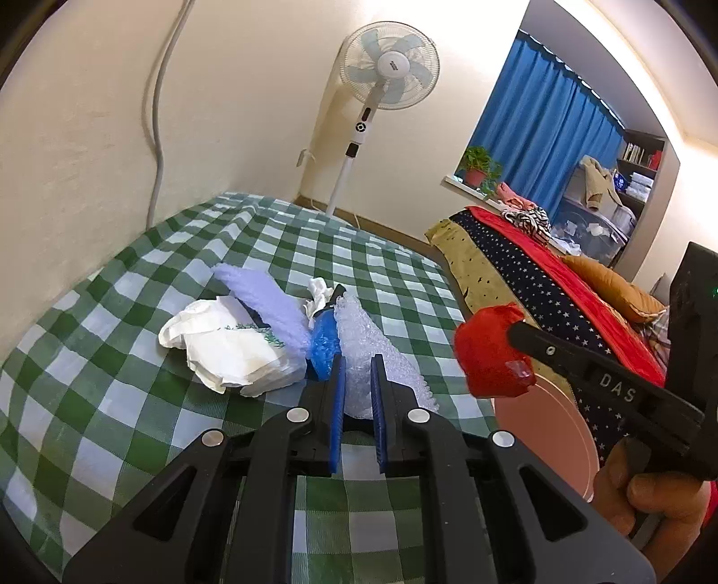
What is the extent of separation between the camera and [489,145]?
184.4 cm

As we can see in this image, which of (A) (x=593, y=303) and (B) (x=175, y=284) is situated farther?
(A) (x=593, y=303)

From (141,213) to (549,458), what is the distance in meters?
0.729

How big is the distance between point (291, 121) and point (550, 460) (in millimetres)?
1095

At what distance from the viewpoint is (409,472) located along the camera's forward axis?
63mm

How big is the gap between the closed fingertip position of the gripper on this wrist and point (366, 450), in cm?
10.7

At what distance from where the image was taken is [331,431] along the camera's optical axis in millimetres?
71

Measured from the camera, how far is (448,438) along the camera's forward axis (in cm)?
6.4

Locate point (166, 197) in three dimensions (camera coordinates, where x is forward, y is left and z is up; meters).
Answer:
(0.305, 0.273, 0.136)

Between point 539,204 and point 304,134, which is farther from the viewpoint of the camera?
point 539,204

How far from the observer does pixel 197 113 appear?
0.277 meters

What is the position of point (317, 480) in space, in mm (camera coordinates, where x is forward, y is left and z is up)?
(157, 28, -128)

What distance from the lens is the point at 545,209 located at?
2069 mm

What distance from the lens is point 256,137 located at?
55.2 centimetres

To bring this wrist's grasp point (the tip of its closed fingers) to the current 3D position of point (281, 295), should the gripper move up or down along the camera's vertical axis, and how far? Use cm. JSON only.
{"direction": "up", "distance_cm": 3.2}

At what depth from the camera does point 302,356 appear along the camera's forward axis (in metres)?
0.204

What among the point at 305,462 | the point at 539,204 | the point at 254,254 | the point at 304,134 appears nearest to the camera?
the point at 305,462

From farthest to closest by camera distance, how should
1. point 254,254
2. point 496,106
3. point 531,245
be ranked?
point 496,106 → point 531,245 → point 254,254

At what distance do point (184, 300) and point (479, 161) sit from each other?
185.4 cm

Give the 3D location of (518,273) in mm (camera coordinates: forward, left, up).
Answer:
(629, -413, 52)

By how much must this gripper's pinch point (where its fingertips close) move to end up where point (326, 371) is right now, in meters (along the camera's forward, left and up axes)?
(0.068, 0.024, -0.023)

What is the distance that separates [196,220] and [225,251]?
97 mm

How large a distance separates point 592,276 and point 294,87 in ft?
3.879

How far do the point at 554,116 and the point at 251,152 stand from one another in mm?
2565

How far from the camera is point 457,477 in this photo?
0.162 feet

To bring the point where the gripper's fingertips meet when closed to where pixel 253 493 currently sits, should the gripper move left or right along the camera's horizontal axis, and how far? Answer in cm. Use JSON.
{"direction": "left", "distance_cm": 2.2}

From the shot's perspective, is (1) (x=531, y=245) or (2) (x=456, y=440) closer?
(2) (x=456, y=440)
